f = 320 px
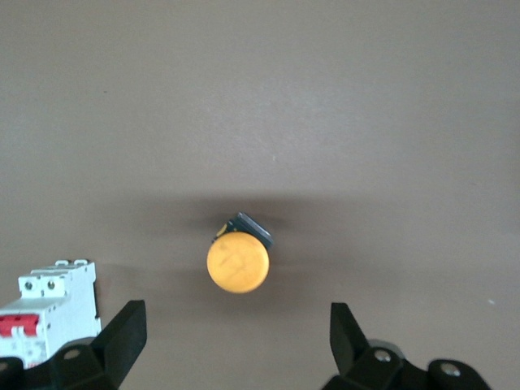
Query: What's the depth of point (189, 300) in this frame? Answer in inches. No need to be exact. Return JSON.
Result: {"answer_in": 11}
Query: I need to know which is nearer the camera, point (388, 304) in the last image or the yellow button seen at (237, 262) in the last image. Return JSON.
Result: {"answer": "yellow button seen at (237, 262) in the last image"}
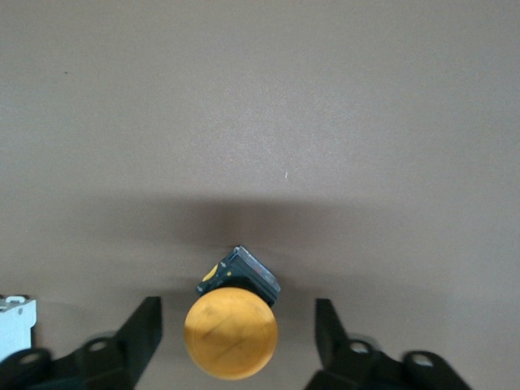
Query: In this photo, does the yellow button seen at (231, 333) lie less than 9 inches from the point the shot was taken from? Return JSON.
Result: {"answer": true}
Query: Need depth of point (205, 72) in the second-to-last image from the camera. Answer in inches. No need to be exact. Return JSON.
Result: {"answer_in": 10}
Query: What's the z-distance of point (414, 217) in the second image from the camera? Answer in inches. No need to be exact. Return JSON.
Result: {"answer_in": 8}
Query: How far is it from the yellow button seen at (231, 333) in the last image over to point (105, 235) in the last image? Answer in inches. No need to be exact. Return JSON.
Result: {"answer_in": 5}
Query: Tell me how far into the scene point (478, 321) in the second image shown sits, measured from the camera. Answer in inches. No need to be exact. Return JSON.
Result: {"answer_in": 8}
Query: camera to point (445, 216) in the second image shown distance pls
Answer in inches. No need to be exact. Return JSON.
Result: {"answer_in": 8}
